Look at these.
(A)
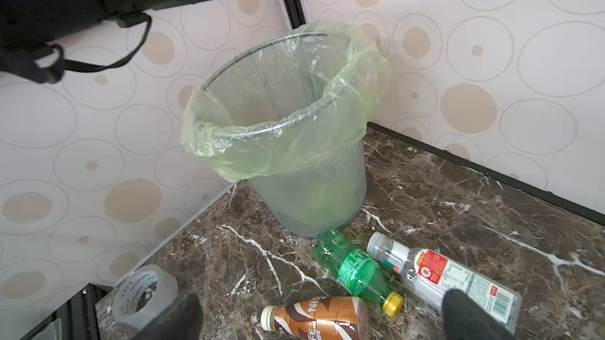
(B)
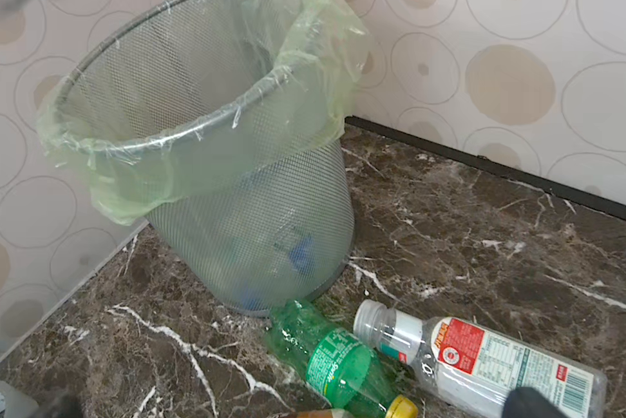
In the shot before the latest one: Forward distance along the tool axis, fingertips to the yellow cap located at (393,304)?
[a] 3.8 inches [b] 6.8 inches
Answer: b
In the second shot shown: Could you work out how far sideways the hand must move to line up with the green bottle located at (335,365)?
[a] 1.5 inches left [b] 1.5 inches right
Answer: b
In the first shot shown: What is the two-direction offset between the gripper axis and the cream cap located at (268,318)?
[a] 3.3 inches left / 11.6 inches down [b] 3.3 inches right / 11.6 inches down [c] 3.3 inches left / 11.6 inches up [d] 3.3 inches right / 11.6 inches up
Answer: a
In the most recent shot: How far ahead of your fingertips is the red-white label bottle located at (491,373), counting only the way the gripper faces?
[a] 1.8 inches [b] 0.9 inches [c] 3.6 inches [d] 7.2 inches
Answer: d
